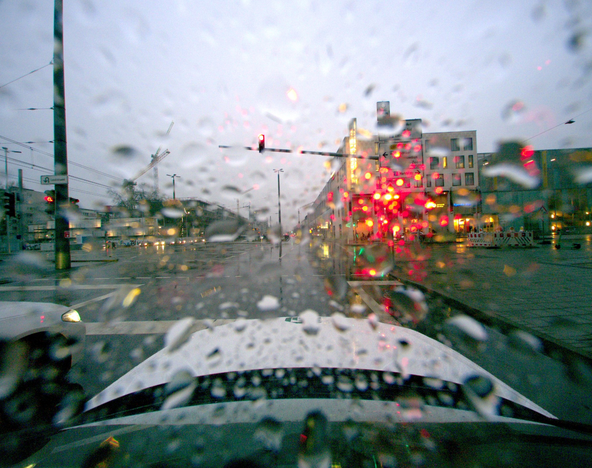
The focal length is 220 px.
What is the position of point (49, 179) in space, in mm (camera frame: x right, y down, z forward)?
(-11333, -2352, 10014)

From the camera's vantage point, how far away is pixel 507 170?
1865 inches

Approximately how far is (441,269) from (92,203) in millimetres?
15852

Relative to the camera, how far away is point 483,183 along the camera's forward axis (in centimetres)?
4747

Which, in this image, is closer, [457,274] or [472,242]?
[457,274]

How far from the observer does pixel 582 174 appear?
46722 mm

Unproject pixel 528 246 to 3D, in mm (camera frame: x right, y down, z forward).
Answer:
(14950, 877, 14520)

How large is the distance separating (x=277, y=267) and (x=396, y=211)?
44.4 meters

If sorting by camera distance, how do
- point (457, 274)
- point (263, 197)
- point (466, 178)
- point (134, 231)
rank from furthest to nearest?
point (134, 231) → point (466, 178) → point (263, 197) → point (457, 274)

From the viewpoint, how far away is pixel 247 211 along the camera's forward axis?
3898cm

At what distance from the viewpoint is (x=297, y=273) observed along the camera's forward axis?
8.12m

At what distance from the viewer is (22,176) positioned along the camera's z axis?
9.44 meters

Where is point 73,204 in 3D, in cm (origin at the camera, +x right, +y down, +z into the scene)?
(-1062, -130, 1037)

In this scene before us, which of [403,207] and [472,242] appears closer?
[472,242]

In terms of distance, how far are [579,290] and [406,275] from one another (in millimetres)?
3623

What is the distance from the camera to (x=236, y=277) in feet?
24.9

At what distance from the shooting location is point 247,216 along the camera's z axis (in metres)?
39.2

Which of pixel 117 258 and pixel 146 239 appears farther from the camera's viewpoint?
pixel 146 239

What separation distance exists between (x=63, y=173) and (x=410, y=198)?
51.7 meters

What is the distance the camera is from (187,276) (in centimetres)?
812

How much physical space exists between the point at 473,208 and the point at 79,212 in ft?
110

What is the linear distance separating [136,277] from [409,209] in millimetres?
50096

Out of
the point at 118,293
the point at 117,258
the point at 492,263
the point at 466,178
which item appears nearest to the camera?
the point at 118,293
